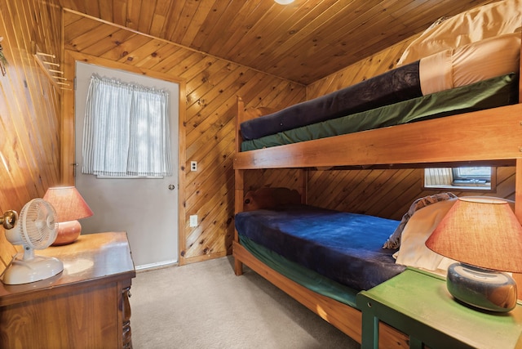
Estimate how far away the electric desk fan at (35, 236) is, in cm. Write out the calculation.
Edge pixels: (32, 199), (32, 282)
Real size: about 32.2 cm
Size in pixels = 282 - 199 = 83 px
Focal length: about 230 px
Depth = focal length * real size / size in pixels = 230 * 32.2 / 83 = 89.2 cm
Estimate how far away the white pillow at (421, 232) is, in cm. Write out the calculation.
Edge pixels: (445, 200), (445, 275)
Real size: about 34.8 cm
Size in pixels = 275 - 200 = 75 px
Depth = focal length * real size / size in pixels = 230 * 34.8 / 75 = 106.7 cm
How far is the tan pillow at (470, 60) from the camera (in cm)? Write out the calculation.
Edge pixels: (419, 77), (520, 50)
Real size: about 39.8 cm
Size in pixels = sqrt((520 - 419)^2 + (77 - 50)^2) = 105 px
Depth = focal length * real size / size in pixels = 230 * 39.8 / 105 = 87.2 cm
